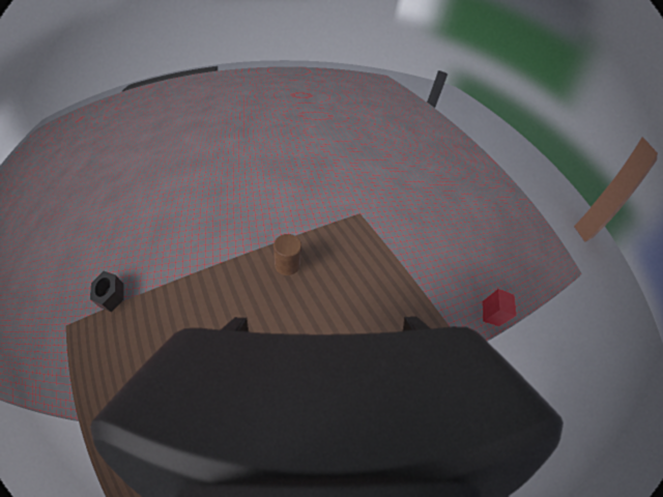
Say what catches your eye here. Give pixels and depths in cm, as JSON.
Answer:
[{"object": "nut", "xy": [103, 287], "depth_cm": 20.4}, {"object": "block", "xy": [498, 308], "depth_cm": 24.0}, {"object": "cylinder", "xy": [287, 254], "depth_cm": 23.7}]

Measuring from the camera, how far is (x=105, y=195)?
29.5 cm

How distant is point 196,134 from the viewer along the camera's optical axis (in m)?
0.423

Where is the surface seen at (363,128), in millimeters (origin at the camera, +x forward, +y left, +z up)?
(511, -70, 265)

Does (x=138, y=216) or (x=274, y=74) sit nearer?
(x=138, y=216)

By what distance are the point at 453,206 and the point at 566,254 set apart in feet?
1.062

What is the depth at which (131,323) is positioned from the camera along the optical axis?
0.198 metres

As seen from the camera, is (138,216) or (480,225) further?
(480,225)

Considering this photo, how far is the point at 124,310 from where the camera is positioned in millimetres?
204

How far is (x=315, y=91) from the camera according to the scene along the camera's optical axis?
636 millimetres

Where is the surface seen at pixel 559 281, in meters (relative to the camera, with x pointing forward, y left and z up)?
(0.331, -0.429, -0.061)

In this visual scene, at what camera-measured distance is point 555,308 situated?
1106mm

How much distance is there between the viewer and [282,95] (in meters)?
0.586

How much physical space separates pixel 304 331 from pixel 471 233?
29.9cm

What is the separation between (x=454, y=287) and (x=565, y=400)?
1.415m

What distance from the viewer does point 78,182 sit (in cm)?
30.3

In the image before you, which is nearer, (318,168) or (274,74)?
(318,168)

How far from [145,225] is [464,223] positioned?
47.9 centimetres
